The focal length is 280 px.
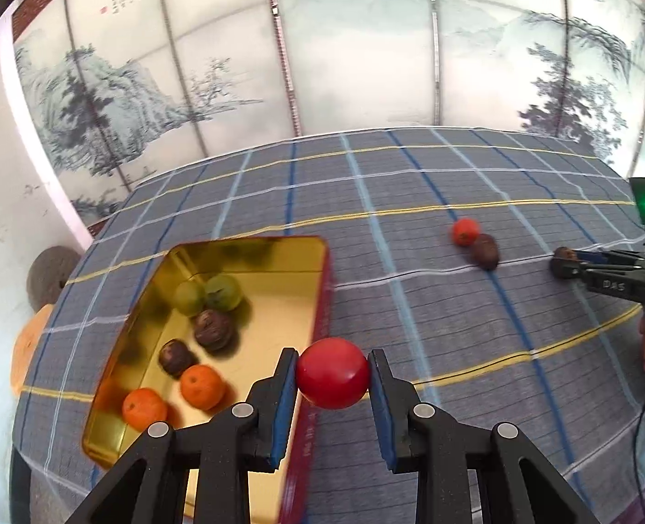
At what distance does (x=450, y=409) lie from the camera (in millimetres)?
168

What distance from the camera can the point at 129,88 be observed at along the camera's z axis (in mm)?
847

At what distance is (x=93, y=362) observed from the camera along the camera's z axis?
0.24 meters

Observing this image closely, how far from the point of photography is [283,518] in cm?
9.9

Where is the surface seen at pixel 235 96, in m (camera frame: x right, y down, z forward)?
(-0.323, -0.619, 0.884)

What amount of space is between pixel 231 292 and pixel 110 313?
0.21m

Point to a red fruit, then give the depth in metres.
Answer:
(332,373), 0.098 metres

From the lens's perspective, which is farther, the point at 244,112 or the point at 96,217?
the point at 96,217

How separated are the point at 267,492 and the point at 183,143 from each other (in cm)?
130.8

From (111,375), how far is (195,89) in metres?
1.13

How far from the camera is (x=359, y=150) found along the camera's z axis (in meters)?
0.51

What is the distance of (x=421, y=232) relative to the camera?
0.31 meters

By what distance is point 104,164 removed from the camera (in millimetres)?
1076

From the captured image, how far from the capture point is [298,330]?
0.792ft

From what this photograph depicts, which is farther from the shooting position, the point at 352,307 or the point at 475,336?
the point at 352,307

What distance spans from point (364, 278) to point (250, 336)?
122mm

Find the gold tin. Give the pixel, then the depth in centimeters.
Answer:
(256,265), 29.1 centimeters

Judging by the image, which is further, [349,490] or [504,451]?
[349,490]

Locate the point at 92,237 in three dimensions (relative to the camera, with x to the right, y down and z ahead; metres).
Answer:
(-1.486, -0.190, 1.376)
